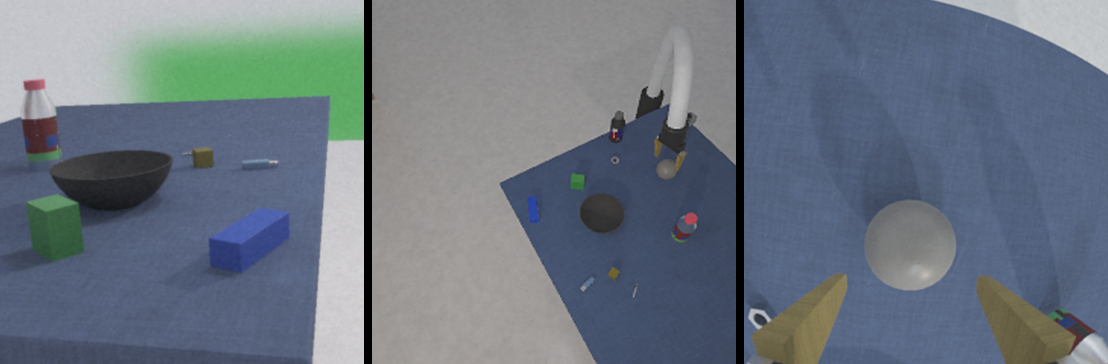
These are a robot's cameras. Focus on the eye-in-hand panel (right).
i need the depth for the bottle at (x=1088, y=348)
15.5 centimeters

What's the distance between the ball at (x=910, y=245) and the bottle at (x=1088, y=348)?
21.1 centimeters

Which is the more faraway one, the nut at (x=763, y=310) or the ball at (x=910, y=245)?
the nut

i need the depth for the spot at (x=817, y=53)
17.9 centimeters

